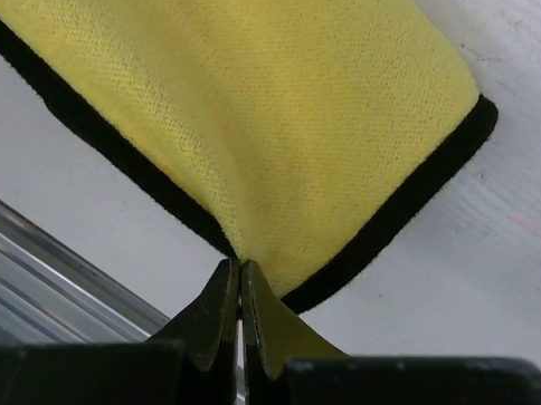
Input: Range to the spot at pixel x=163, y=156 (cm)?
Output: approx. 13.7cm
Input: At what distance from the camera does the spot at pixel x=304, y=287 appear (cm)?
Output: approx. 16.2cm
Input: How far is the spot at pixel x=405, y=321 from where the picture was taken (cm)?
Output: approx. 22.6cm
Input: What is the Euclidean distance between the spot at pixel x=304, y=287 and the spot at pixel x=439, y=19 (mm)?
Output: approx. 112mm
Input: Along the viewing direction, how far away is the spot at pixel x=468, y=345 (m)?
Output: approx. 0.221m
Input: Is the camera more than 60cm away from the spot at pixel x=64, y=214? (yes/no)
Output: no
